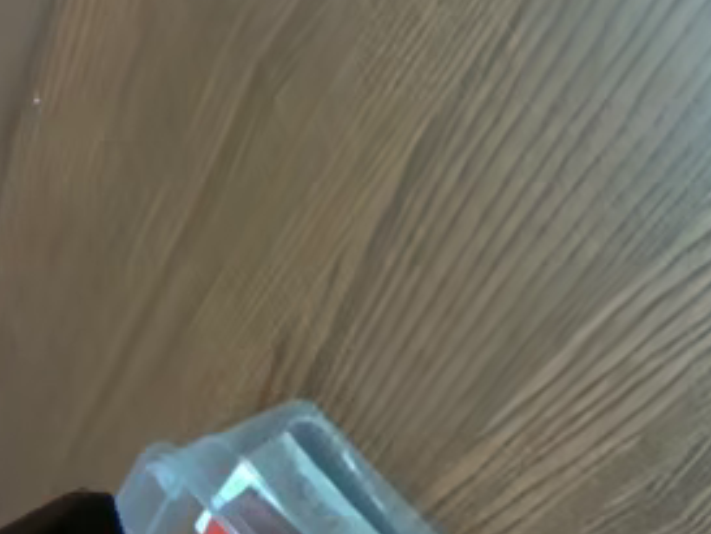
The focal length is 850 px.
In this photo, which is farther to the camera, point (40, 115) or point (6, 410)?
point (6, 410)

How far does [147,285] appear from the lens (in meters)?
0.571

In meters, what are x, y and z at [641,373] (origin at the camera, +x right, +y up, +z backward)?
(0.129, -0.048, -0.367)

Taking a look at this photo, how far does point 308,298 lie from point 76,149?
201 millimetres

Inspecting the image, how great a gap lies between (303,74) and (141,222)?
17.0cm

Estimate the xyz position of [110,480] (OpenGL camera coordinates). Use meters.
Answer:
(-0.171, -0.153, -0.655)

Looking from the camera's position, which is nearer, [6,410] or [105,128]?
[105,128]

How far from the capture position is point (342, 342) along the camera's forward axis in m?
0.477

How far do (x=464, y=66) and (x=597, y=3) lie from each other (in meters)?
0.071

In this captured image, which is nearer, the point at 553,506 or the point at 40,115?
the point at 553,506

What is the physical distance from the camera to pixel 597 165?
0.354 m

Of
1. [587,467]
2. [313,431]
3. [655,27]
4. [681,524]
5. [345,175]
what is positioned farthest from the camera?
[313,431]

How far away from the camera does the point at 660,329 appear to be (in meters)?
0.355

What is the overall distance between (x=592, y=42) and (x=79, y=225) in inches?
15.15

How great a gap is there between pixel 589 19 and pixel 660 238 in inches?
3.83

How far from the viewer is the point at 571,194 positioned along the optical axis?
36.5 cm

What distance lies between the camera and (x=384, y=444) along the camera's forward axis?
478mm

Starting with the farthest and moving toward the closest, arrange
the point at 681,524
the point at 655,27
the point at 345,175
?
1. the point at 345,175
2. the point at 681,524
3. the point at 655,27

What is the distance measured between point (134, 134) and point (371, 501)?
26.0cm

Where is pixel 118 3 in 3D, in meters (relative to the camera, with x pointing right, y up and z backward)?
(-0.135, 0.154, -0.519)

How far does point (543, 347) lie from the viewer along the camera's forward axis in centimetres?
39.6

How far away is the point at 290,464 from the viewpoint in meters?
0.481

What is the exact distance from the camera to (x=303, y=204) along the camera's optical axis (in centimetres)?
46.9
